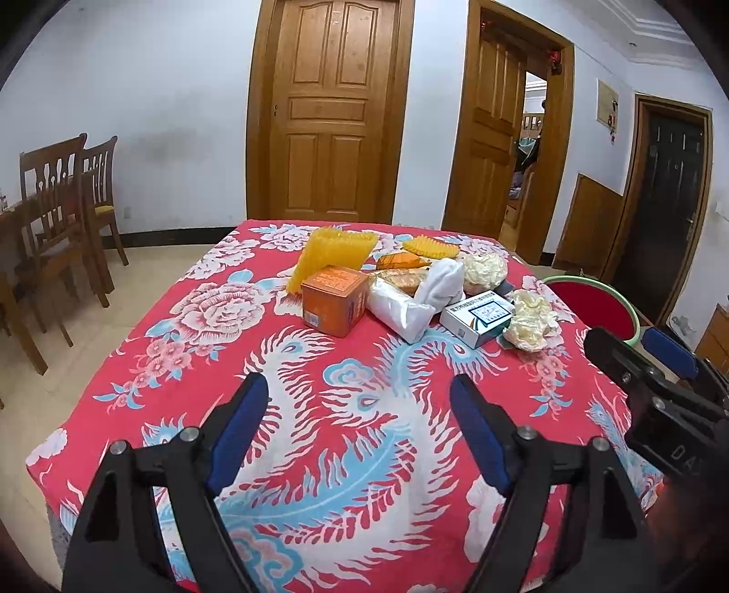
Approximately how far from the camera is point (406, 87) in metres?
1.33

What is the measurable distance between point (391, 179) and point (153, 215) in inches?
69.53

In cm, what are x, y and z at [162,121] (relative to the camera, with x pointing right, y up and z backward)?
(-135.2, 122.8, -124.4)

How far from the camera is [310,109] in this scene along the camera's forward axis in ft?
5.07

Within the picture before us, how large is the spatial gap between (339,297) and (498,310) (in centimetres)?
17.0

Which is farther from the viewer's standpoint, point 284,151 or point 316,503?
point 284,151

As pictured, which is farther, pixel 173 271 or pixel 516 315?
pixel 173 271

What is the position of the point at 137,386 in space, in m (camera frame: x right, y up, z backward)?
(-0.178, -0.067, -0.163)

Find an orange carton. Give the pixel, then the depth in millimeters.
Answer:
(335, 301), 231 millimeters

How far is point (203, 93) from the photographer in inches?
47.37

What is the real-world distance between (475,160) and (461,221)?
52.7 cm

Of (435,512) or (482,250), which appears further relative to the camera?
(482,250)

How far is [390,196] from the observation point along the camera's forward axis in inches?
67.84

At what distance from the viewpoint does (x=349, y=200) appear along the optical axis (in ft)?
6.30

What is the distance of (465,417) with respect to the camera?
9.4cm

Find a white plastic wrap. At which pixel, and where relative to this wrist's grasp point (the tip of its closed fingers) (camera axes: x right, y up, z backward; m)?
(410, 306), offset (0.044, 0.031, -0.115)

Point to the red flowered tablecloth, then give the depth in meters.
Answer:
(319,434), 0.163 meters

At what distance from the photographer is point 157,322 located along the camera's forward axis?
0.23 metres

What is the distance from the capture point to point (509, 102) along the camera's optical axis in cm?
167.7

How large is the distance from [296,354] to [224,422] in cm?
15.0
